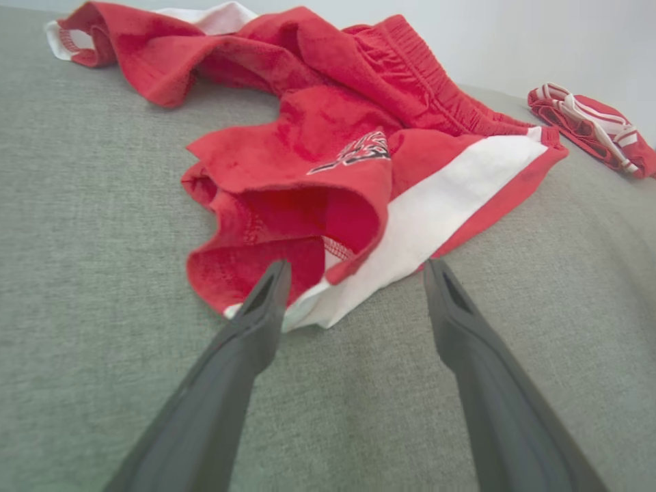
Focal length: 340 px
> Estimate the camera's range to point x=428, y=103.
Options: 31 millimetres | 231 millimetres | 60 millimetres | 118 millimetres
231 millimetres
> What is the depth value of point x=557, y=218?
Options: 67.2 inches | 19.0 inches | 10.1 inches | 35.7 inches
10.1 inches
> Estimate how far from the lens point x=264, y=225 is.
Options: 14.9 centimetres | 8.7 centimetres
14.9 centimetres
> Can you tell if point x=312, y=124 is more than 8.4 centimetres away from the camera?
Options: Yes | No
Yes
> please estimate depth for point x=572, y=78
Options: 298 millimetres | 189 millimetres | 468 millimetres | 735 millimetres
735 millimetres
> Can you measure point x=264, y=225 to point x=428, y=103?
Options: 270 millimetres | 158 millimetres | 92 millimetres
158 millimetres
